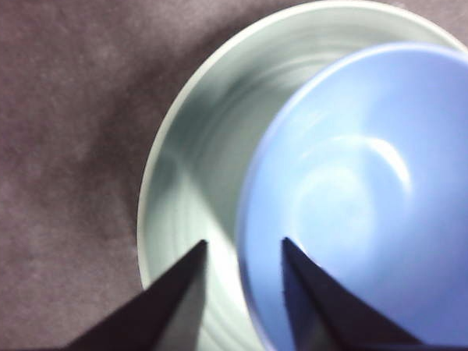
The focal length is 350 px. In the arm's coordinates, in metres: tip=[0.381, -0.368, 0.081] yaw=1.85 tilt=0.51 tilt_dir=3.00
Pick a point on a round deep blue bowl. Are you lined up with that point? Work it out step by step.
Round deep blue bowl: at (365, 196)
Where the gripper would land: (245, 247)
Error right in the image ≈ 0.072 m
Error up in the image ≈ 0.019 m
Image right, in the arm's axes = (cos(yaw), sin(yaw)) = (cos(1.85), sin(1.85)) = (-0.276, 0.961)
Image up, in the arm's axes = (-sin(yaw), cos(yaw)) = (-0.961, -0.276)
Move = error right * image right + error up * image up = 0.072 * (-0.276, 0.961) + 0.019 * (-0.961, -0.276) = (-0.038, 0.064) m
New position = tip + move = (0.381, -0.368) + (-0.038, 0.064) = (0.343, -0.304) m
Distance to move = sqrt((-0.038)^2 + 0.064^2) = 0.074 m
Lined up (within 0.02 m)? 0.074 >= 0.02, so no
